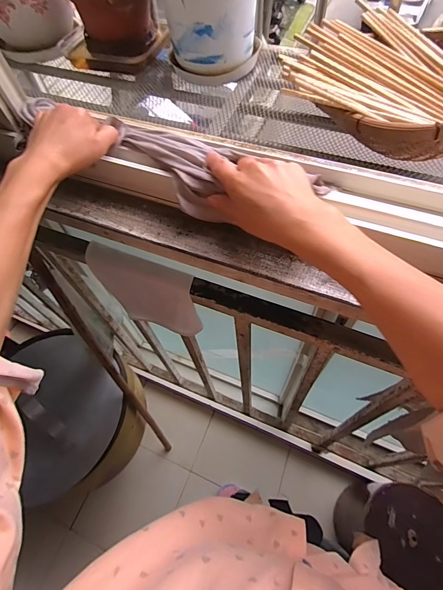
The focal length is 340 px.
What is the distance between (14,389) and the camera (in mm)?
311

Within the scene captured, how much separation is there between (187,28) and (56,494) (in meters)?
0.98

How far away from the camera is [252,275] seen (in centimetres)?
35.3

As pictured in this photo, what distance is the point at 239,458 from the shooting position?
129.1 cm

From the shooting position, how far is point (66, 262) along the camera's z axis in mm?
660

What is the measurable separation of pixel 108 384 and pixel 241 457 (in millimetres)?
615

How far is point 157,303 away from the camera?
554mm

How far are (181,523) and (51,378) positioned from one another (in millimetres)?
777

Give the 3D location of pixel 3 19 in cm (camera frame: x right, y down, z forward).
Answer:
(-40.7, -51.5, 58.1)

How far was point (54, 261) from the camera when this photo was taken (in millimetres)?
627

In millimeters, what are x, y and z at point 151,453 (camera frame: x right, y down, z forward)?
(-250, 555, 1272)

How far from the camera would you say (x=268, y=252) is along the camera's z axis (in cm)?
35.9

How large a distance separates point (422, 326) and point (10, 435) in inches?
12.59

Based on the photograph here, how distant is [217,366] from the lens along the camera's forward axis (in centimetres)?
116.3

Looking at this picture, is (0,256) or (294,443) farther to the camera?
(294,443)

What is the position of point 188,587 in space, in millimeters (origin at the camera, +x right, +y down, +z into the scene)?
(-22, 193, 249)

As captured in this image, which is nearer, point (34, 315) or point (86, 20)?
point (86, 20)

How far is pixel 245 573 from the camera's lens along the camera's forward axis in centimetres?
26.9

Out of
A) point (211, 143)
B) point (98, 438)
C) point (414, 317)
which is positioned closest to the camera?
point (414, 317)

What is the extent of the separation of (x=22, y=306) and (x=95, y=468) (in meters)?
0.69

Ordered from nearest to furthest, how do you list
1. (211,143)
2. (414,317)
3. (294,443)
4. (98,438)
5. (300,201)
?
(414,317), (300,201), (211,143), (98,438), (294,443)

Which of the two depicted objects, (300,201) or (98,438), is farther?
(98,438)

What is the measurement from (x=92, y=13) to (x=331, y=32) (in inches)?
16.60
